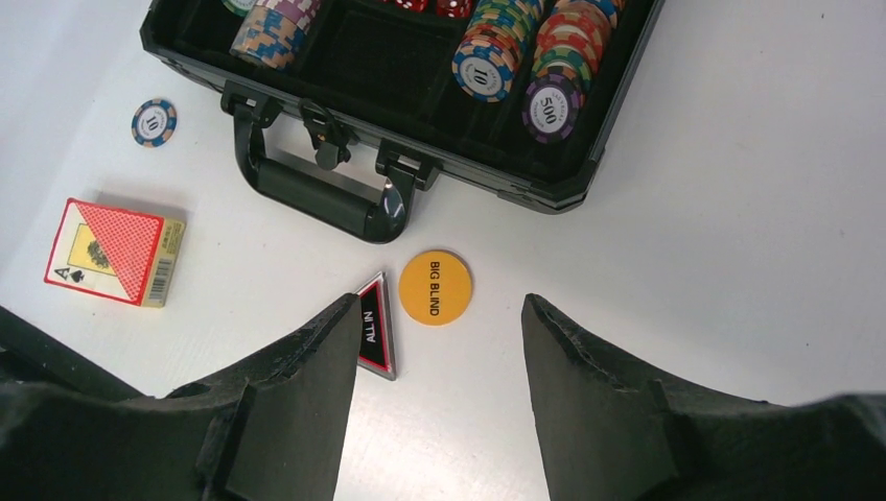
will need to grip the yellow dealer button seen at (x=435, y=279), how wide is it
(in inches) Around 1.9 in, I'd say.
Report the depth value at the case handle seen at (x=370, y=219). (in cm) It's roughly 28.6 cm from the lens.
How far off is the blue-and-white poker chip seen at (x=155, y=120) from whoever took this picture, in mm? Roughly 356 mm.
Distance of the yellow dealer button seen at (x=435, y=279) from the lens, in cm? The depth is 29.0 cm.
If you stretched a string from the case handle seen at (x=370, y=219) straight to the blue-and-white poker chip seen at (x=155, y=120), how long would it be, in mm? Just about 214 mm.
